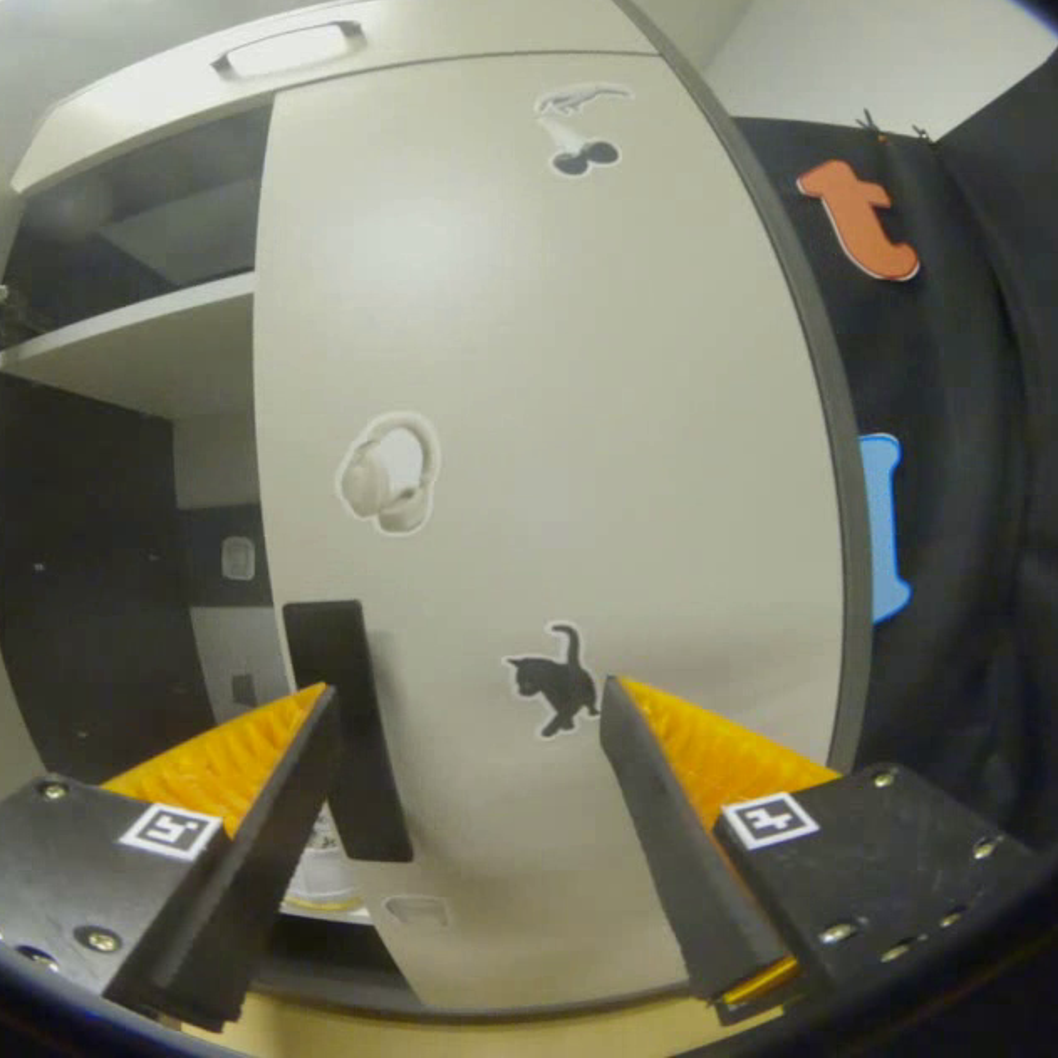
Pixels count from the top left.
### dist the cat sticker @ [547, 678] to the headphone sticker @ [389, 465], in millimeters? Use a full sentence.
The direct distance between the cat sticker @ [547, 678] and the headphone sticker @ [389, 465] works out to 117 mm.

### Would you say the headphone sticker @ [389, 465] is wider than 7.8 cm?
No

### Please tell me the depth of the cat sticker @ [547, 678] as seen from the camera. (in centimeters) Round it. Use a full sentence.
The distance from the camera to the cat sticker @ [547, 678] is 20 cm.

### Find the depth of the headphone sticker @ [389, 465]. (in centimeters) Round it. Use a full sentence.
The z-distance from the camera to the headphone sticker @ [389, 465] is 21 cm.

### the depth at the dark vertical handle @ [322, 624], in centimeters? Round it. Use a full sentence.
Seen from the camera, the dark vertical handle @ [322, 624] lies at a depth of 17 cm.

